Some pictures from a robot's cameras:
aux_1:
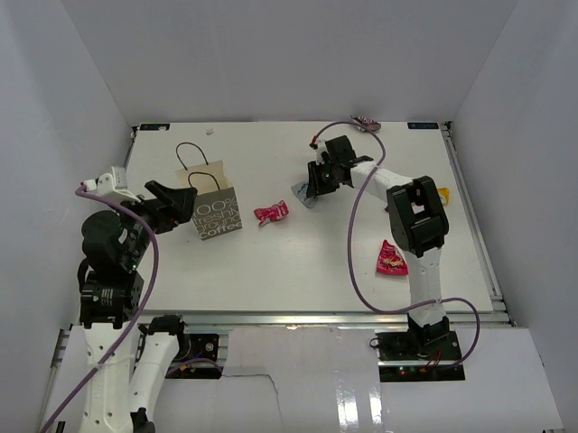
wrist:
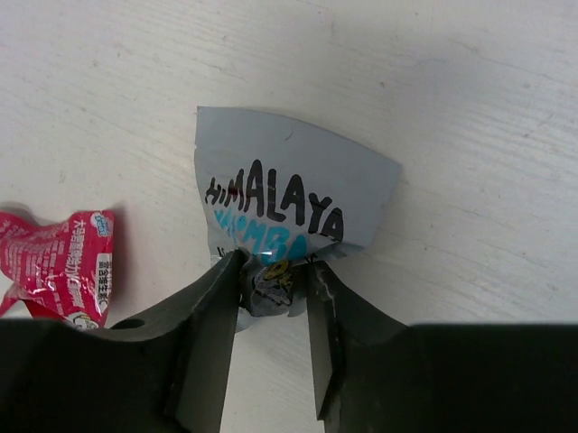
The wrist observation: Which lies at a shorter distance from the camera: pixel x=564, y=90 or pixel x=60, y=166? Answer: pixel x=564, y=90
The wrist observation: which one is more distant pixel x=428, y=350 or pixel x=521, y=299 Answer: pixel x=521, y=299
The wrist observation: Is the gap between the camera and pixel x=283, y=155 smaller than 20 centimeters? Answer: yes
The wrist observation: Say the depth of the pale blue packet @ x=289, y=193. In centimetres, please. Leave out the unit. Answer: 13.2
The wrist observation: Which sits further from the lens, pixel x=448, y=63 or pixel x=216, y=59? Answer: pixel x=216, y=59
